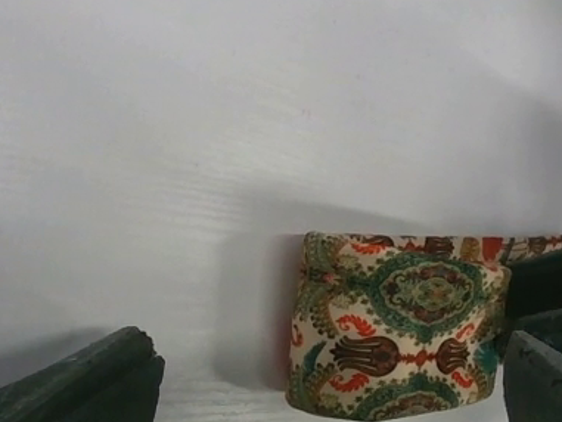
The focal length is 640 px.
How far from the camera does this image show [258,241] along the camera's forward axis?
7.58 inches

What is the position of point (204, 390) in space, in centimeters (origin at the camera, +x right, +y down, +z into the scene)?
(-2.1, 5.1, 18.0)

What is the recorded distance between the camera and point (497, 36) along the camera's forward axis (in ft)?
0.91

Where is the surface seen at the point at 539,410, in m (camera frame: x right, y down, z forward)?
(0.048, 0.037, 0.112)

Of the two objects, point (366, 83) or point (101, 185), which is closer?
point (101, 185)

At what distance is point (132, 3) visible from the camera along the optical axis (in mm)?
168

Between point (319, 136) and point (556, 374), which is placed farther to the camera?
point (319, 136)

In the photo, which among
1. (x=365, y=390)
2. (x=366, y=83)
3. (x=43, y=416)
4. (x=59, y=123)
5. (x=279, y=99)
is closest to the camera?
(x=43, y=416)

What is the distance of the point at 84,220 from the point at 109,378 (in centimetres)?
5.0

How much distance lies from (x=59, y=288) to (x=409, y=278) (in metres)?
0.09

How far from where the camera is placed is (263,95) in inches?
7.65

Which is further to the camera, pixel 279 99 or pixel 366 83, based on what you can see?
pixel 366 83

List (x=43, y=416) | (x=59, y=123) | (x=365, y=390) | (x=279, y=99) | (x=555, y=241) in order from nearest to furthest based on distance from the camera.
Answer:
(x=43, y=416) → (x=59, y=123) → (x=365, y=390) → (x=279, y=99) → (x=555, y=241)

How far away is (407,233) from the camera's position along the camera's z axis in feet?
0.78

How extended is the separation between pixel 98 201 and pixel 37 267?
21 mm

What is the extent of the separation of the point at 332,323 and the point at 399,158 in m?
0.08

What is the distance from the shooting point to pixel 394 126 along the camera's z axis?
23.3cm

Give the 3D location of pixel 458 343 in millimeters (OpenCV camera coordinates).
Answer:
(55, 41, 190)

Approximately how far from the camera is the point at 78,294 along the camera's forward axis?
6.21 inches

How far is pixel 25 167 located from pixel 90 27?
0.122 feet

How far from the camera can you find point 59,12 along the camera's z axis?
0.514ft

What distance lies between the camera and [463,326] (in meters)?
0.19

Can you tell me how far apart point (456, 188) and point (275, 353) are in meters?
0.11
